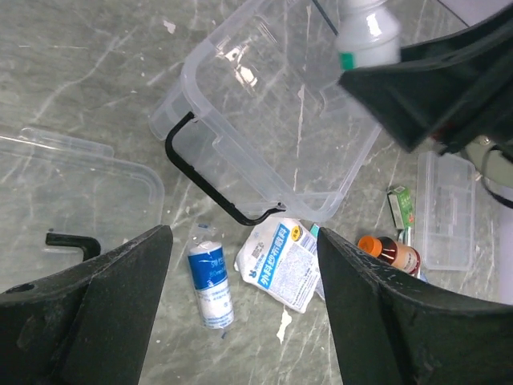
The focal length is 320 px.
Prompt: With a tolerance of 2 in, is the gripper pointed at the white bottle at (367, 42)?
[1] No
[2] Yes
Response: [1] No

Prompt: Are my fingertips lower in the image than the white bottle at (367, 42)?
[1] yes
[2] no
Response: [1] yes

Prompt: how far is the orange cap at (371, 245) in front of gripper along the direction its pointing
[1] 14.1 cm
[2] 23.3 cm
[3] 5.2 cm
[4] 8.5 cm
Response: [1] 14.1 cm

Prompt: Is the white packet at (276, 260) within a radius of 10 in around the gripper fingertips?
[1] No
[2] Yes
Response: [2] Yes

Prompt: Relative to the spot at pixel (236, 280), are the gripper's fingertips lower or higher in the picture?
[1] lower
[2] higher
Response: [2] higher

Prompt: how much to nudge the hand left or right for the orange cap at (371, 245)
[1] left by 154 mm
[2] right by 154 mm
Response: [2] right by 154 mm

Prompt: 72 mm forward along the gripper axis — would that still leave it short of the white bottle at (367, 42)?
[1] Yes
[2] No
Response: [1] Yes

